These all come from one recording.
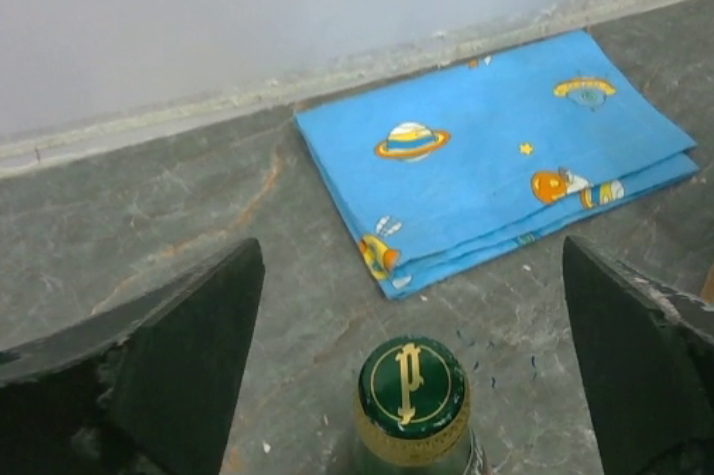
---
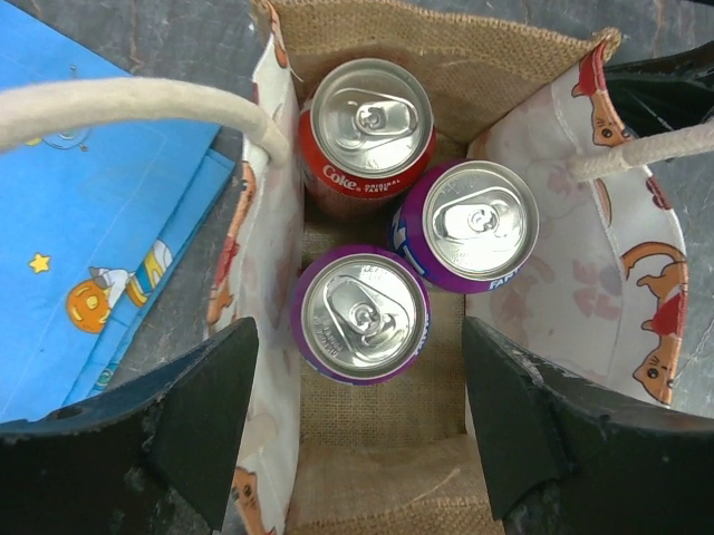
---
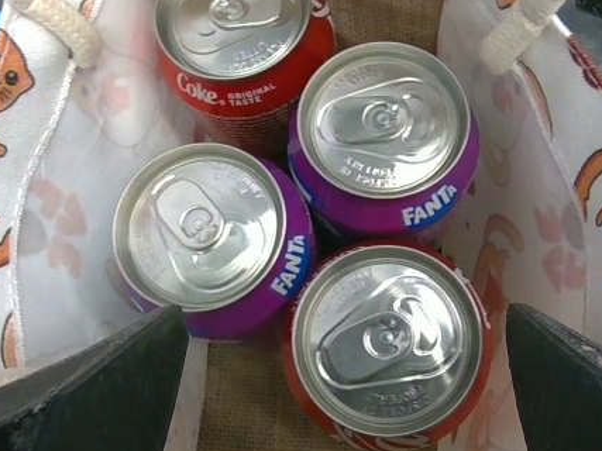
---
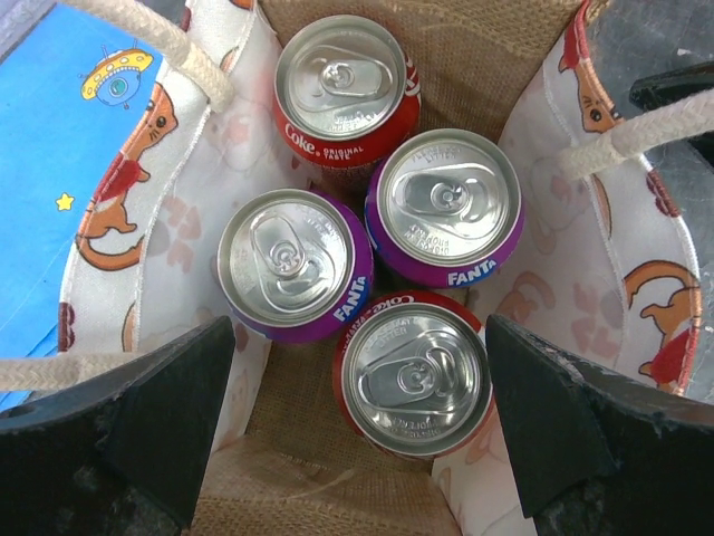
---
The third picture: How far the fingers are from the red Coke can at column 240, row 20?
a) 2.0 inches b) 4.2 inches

b

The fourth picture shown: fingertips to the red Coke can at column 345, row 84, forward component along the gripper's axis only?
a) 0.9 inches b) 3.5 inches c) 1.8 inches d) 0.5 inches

b

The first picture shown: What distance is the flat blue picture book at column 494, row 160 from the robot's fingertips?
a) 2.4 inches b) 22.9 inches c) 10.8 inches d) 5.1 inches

c

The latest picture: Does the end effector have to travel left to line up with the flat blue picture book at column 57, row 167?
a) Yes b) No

a

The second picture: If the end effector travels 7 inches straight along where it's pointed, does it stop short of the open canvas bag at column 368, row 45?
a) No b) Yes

a

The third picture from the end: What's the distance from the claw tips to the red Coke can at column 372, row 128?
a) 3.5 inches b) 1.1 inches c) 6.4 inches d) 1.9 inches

a

